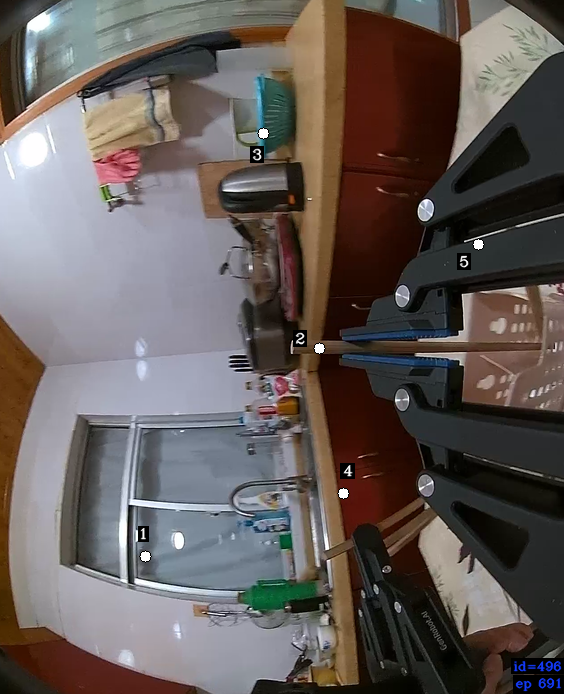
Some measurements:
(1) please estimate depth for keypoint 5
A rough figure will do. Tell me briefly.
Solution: Approximately 0.05 meters.
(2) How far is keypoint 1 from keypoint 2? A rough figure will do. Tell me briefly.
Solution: About 1.85 meters.
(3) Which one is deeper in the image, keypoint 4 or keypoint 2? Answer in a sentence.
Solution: That would be keypoint 4.
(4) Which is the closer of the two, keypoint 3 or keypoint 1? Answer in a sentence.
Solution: That would be keypoint 3.
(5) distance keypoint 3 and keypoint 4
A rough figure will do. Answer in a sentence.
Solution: I'd say 1.07 meters.
